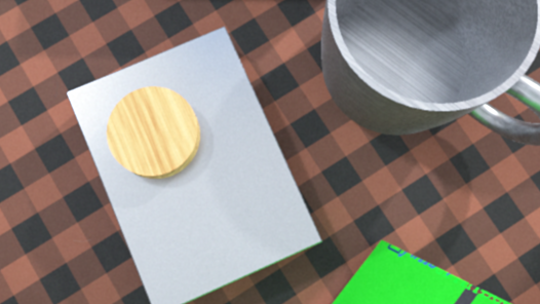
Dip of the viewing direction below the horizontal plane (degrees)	80 deg
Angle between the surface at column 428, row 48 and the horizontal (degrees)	0 deg
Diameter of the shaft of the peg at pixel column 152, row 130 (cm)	4.0 centimeters
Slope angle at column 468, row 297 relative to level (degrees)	64 deg
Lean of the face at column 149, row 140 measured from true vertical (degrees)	90 deg
